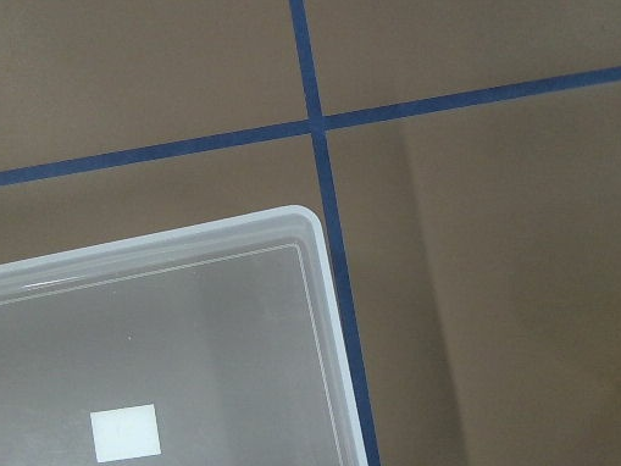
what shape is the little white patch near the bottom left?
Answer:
roughly a rectangle
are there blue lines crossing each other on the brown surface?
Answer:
yes, there are
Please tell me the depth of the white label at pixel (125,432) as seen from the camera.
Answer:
38.6cm
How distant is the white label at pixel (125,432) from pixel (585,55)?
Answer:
41.0cm
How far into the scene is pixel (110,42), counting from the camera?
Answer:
40.1cm
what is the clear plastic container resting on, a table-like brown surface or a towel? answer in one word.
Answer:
surface
